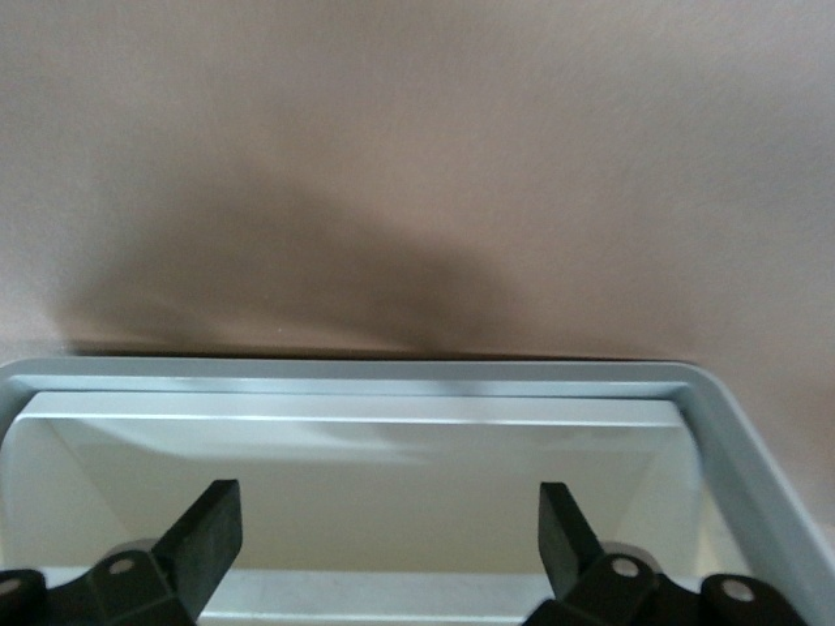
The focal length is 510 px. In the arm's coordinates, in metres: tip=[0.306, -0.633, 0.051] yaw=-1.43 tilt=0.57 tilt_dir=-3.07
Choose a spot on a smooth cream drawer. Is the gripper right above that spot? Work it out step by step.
Smooth cream drawer: at (352, 484)
Going straight down, the gripper lands at: (389, 509)
Error right in the image ≈ -0.022 m
Error up in the image ≈ -0.042 m (measured in the arm's xy plane; from this camera angle, the point appears above the landing spot)
Image right, in the arm's axes = (cos(yaw), sin(yaw)) = (cos(-1.43), sin(-1.43)) = (0.140, -0.990)
Image up, in the arm's axes = (-sin(yaw), cos(yaw)) = (0.990, 0.140)
Move = error right × image right + error up × image up = -0.022 × (0.140, -0.990) + (-0.042) × (0.990, 0.140) = (-0.045, 0.016) m
Goal = tip + move = (0.306, -0.633) + (-0.045, 0.016) = (0.261, -0.617) m
Length of the move = √((-0.045)² + 0.016²) = 0.048 m
Lined up (within 0.02 m)? 0.048 ≥ 0.02, so no
